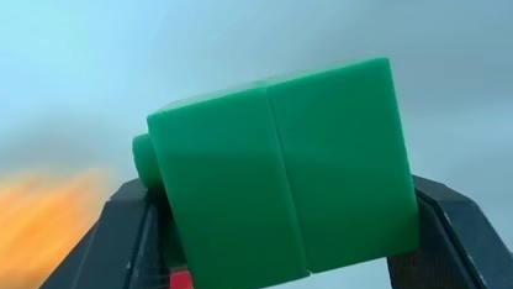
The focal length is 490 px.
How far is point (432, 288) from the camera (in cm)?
7.5
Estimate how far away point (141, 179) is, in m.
0.086
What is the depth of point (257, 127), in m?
0.078
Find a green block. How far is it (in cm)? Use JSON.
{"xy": [278, 175], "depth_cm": 7.9}
